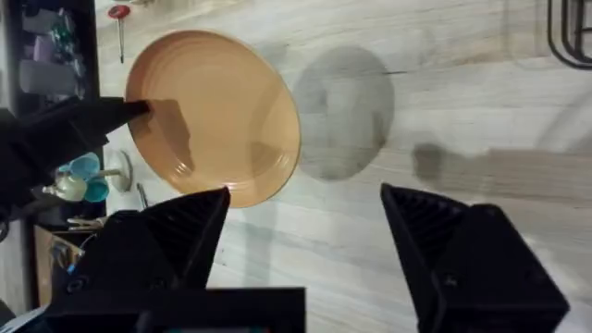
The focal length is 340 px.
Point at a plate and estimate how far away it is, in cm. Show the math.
Pixel: (216, 134)
Endpoints: (126, 92), (300, 141)
Size in the image = √((300 − 126)² + (141 − 92)²) = 181 px
True size ≈ 17.1 cm
Distance from the camera = focal length × true size ÷ size in the image = 340 × 17.1 ÷ 181 = 32.1 cm
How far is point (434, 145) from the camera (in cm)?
38.4
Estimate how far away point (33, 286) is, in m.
1.889
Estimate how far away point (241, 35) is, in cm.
55.2
